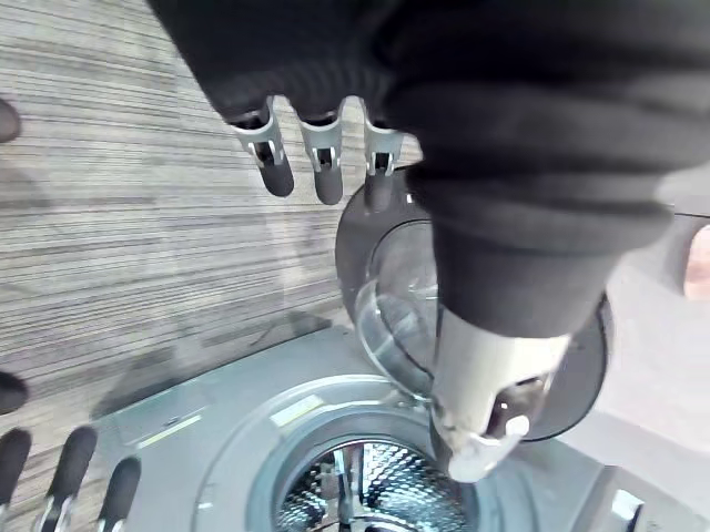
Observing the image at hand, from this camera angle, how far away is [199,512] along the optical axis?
422 millimetres

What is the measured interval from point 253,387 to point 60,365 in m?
0.303

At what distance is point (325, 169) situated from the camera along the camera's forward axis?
15.6 centimetres

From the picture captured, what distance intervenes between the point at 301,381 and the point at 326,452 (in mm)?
162

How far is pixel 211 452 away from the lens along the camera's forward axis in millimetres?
510

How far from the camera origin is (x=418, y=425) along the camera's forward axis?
22.57 inches

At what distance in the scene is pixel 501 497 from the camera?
0.442 meters

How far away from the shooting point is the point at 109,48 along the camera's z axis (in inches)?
18.82

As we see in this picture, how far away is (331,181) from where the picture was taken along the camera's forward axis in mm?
168

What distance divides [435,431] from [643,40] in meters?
0.091

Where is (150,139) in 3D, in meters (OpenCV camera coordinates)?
(-0.341, -0.222, 0.542)

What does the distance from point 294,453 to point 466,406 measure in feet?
1.697

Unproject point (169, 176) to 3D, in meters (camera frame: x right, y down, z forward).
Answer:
(-0.328, -0.171, 0.573)

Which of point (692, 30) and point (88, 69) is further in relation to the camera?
point (88, 69)

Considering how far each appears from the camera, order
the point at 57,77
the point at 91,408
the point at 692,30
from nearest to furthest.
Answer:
the point at 692,30
the point at 57,77
the point at 91,408

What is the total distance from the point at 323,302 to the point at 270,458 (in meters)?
0.440

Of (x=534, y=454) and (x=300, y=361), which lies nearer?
(x=534, y=454)

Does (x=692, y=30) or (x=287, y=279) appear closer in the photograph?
(x=692, y=30)

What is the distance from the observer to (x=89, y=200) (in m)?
0.509

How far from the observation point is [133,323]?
59.2 cm

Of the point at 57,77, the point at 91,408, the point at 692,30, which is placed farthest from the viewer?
the point at 91,408

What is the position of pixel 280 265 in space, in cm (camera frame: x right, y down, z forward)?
(-18.8, -2.6, 77.1)

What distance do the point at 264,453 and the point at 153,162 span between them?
499 millimetres
